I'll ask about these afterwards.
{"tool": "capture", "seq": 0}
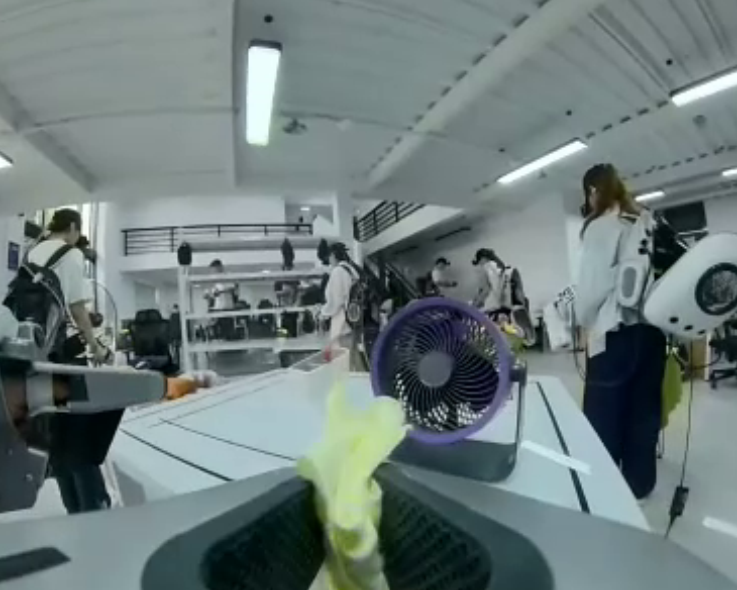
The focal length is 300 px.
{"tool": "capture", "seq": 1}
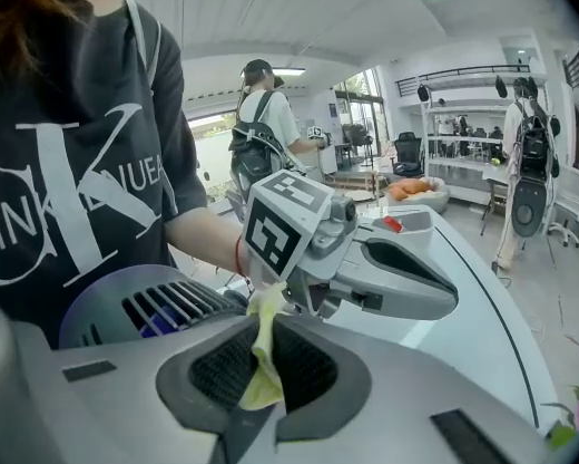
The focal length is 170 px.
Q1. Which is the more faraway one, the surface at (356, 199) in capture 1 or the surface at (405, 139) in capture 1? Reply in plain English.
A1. The farther one is the surface at (405, 139) in capture 1.

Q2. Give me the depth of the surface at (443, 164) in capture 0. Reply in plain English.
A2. I'd estimate 13.3 feet.

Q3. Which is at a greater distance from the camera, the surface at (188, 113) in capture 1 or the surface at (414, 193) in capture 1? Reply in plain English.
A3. Looks like the surface at (188, 113) in capture 1.

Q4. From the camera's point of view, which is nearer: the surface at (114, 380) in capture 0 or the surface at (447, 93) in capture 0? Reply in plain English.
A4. The surface at (114, 380) in capture 0 is in front.

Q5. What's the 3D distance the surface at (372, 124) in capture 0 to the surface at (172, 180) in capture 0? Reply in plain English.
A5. approx 8.7 feet

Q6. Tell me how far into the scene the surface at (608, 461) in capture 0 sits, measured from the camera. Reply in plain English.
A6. 0.9 feet, roughly.

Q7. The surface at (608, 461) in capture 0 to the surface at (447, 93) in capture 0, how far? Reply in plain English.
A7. It comes to 10.2 feet.

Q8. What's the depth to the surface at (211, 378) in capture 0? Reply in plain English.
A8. Somewhere near 9.0 feet.

